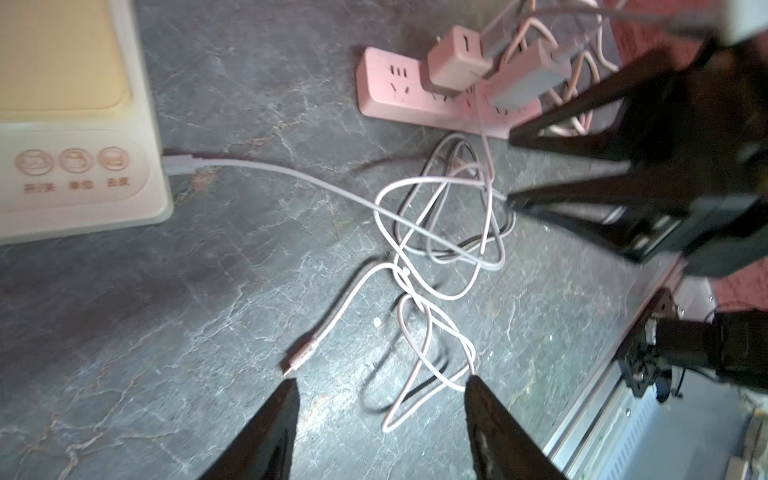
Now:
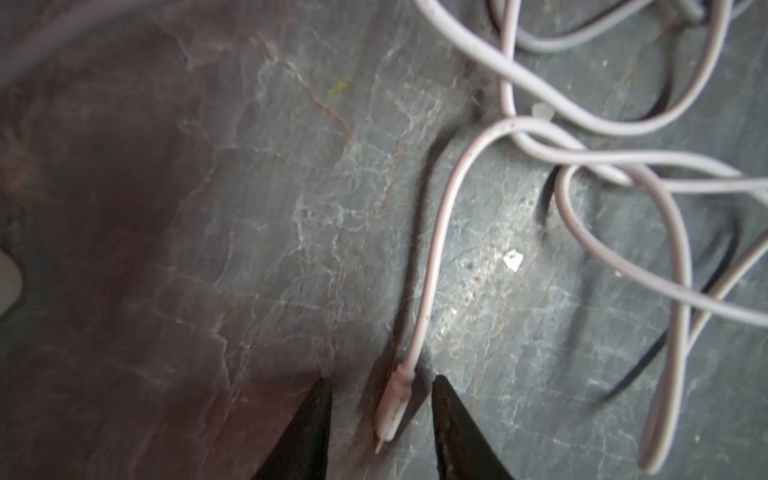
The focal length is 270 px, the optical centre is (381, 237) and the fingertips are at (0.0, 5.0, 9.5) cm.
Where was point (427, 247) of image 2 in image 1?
[346, 296]
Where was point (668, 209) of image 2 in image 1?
[429, 328]
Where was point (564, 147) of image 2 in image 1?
[408, 286]
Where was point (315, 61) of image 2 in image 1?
[339, 209]
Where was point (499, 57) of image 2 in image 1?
[397, 247]
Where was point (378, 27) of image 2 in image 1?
[364, 212]
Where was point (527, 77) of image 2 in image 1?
[405, 256]
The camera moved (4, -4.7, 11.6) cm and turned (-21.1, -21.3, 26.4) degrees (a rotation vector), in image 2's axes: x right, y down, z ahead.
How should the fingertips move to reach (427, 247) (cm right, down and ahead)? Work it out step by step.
Match in image 1: (346, 296)
Lens distortion: small, but non-square pixels can throw off triangulation
Depth by eye ~ 9.6 cm
Right of the camera = (x - centre x) * depth / focal length = (427 - 381) * 9.6 / 270 = 1.6 cm
Down from the camera = (y - centre y) * depth / focal length = (247 - 237) * 9.6 / 270 = 0.4 cm
Offset = (right, down, depth) - fingertips = (1.6, 0.4, 9.6) - (0.0, 5.0, 9.5) = (1.6, -4.6, 0.1) cm
Between the fingers? no
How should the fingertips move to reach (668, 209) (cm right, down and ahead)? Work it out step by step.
Match in image 1: (429, 328)
Lens distortion: small
Corrected for the turn = (429, 328) rotated by (21.1, 21.3, -26.4) degrees = (557, 174)
Disparity in x = 557 - 668 = -111 px
Pixels from centre = 557 - 381 = 176 px
Depth = (focal length * move right - pixels from centre * move ahead) / disparity = (270 * 4 - 176 * 11.6) / (-111) = (1080 - 2041.6) / (-111) = -961.6 / (-111) = 8.7 cm
Right of the camera = (x - centre x) * depth / focal length = (668 - 381) * 8.7 / 270 = 9.2 cm
Down from the camera = (y - centre y) * depth / focal length = (209 - 237) * 8.7 / 270 = -0.9 cm
Offset = (right, down, depth) - fingertips = (9.2, -0.9, 8.7) - (0.0, 5.0, 9.5) = (9.2, -5.9, -0.8) cm
Between the fingers? no
